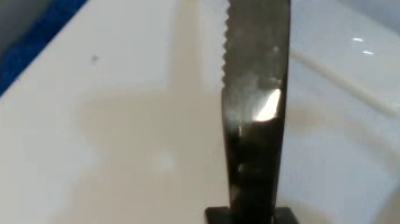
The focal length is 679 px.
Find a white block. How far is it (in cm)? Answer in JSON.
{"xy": [364, 61], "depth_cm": 31.4}
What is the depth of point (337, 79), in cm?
32.0
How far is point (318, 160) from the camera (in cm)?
33.1
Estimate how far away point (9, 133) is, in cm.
38.2
